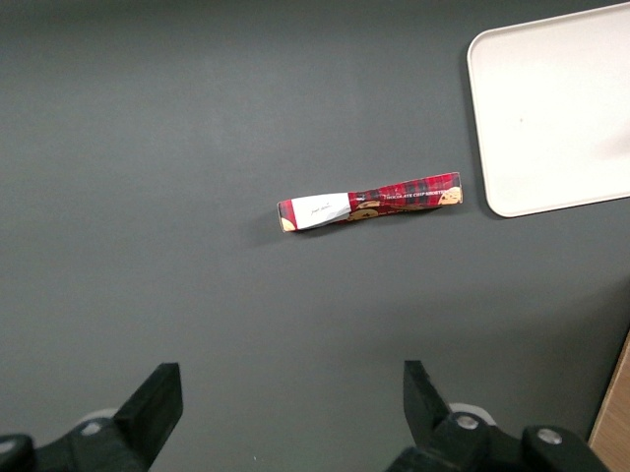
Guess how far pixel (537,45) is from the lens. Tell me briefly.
It's 53.8 cm away.
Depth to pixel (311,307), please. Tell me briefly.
58.4 cm from the camera.
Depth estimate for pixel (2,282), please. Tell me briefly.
I'd estimate 59.6 cm.
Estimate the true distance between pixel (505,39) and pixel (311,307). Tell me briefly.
It's about 47.8 cm.
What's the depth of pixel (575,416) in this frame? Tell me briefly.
Pixel (575,416) sits about 59.0 cm away.
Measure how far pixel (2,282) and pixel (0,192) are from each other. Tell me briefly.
It comes to 14.1 cm.
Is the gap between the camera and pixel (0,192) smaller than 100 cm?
Yes
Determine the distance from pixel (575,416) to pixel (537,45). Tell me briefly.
That's roughly 56.0 cm.
